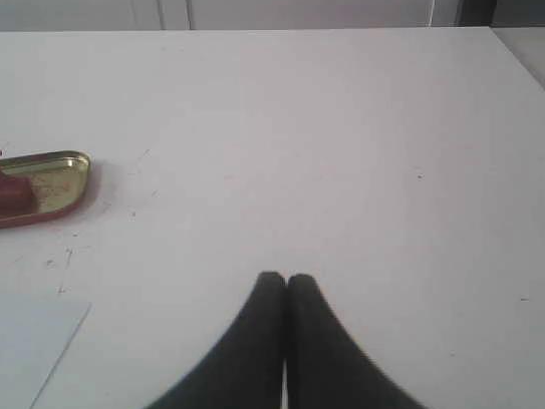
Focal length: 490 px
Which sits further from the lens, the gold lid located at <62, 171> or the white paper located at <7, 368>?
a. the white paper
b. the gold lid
b
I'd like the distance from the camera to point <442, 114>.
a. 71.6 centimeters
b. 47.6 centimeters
b
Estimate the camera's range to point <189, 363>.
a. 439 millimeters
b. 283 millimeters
b
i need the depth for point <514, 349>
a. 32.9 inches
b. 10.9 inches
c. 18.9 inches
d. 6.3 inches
b
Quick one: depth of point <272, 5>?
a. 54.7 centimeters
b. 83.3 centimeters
b
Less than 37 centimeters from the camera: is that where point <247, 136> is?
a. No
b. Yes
a
